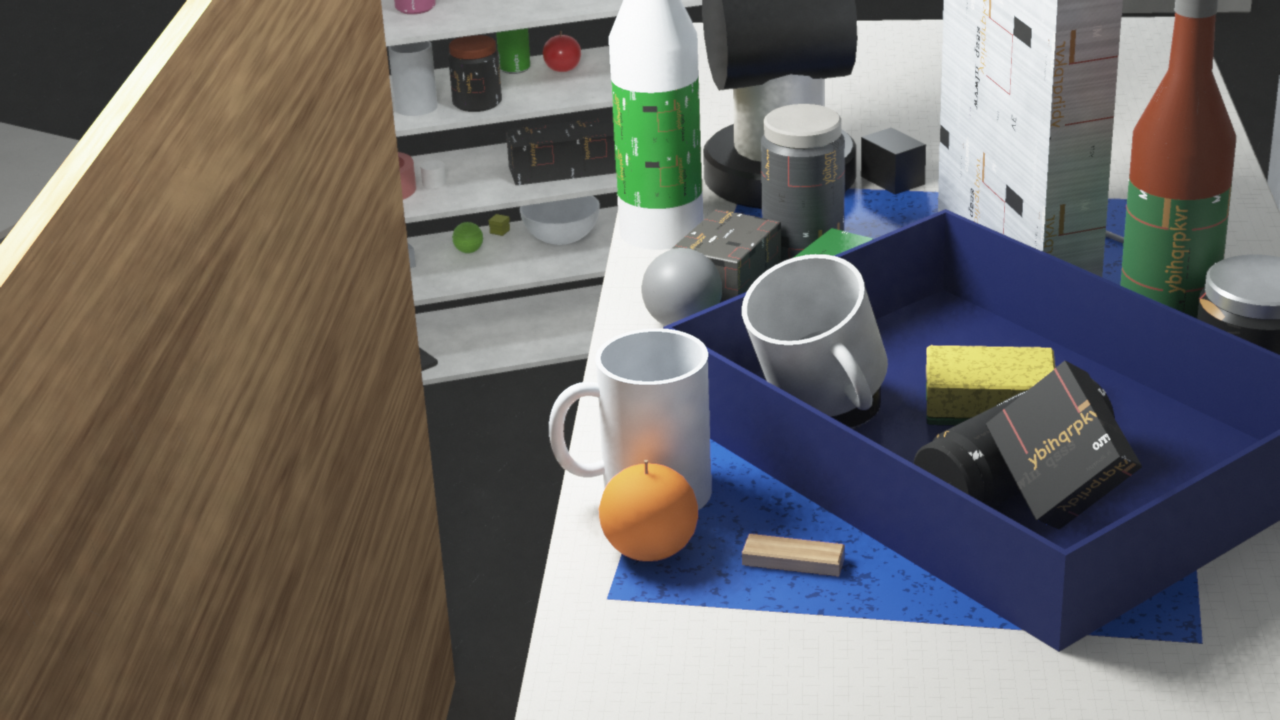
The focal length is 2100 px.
**Question:** Depth reading at the sponge at pixel <979, 379>? No need to be exact.
**Answer:** 1.6 m.

**Question:** Along the viewing direction, how far away is the spot at pixel <52, 155>? No need to be exact.
**Answer:** 2.7 m.

**Question:** Need depth of the ball at pixel <680, 285> from the camera. No need to be exact.
**Answer:** 1.7 m.

**Question:** how far away is the jar at pixel <803, 174> from the camera in this shot
No need to be exact.
**Answer:** 1.8 m.

